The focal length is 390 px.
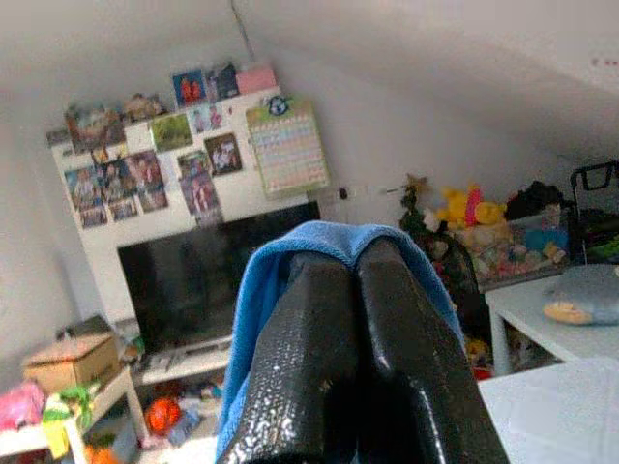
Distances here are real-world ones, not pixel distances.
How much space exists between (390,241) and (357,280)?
0.077 ft

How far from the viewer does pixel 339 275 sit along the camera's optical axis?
0.077 metres

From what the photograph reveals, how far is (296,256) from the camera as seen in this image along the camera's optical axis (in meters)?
0.090

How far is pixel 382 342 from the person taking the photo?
0.199 feet

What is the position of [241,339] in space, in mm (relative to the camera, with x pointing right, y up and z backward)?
(-17, -29, -103)

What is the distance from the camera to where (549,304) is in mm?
1274

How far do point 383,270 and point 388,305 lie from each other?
1.1cm

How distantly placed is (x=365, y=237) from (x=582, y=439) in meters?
0.619

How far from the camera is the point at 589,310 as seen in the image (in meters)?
1.204

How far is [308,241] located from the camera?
9.1 centimetres

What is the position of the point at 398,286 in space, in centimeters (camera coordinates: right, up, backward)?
(1.6, -1.1, -7.1)

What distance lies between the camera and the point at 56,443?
4.913 ft

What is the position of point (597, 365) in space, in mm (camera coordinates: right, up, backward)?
(489, -234, -668)

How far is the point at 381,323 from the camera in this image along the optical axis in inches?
2.49

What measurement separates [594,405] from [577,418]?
0.042 m

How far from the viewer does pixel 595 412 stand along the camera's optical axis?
0.565 m
